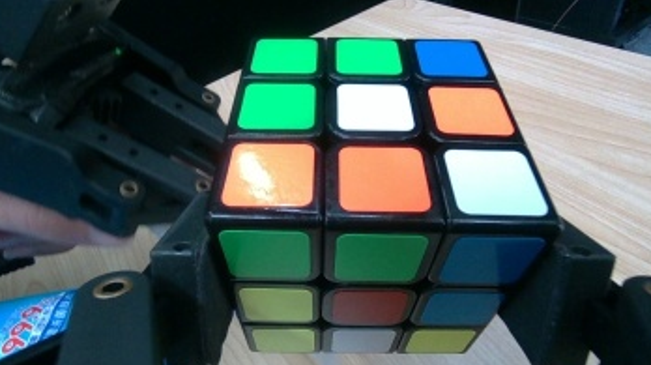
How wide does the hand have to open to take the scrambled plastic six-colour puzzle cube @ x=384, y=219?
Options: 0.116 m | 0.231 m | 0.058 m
0.058 m

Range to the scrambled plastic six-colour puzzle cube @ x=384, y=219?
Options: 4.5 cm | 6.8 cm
6.8 cm

